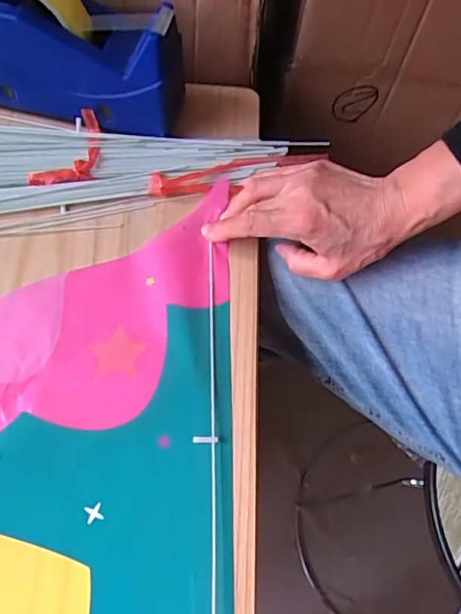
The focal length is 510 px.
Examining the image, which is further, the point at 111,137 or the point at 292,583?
the point at 292,583

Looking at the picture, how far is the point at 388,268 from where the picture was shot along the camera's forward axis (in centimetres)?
42.0

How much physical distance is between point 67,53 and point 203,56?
140 millimetres

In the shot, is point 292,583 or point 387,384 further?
point 292,583

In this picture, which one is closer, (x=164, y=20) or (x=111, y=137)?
(x=164, y=20)

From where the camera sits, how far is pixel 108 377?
0.372 metres

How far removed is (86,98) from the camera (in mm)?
448

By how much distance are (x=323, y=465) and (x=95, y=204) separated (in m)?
0.634

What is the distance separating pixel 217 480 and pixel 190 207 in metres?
0.233

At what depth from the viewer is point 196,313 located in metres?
0.400

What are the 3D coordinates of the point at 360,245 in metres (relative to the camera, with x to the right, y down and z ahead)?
(0.095, -0.045, 0.381)

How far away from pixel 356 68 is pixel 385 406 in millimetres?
345

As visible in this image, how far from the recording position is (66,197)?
0.433m

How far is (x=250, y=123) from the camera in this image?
1.659 feet

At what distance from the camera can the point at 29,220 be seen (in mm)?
428

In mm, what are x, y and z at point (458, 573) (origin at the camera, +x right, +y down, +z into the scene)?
(186, 219, 421)

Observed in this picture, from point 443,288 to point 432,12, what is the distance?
0.265 m

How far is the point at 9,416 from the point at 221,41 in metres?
0.384

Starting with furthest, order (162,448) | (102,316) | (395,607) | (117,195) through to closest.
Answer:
(395,607) > (117,195) > (102,316) > (162,448)

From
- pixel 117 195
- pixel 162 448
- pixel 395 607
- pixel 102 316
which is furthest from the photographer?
pixel 395 607

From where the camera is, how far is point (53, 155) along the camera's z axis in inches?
17.88

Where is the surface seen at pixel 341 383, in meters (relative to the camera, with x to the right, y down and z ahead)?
(0.096, 0.066, 0.445)

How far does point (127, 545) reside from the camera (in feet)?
1.074
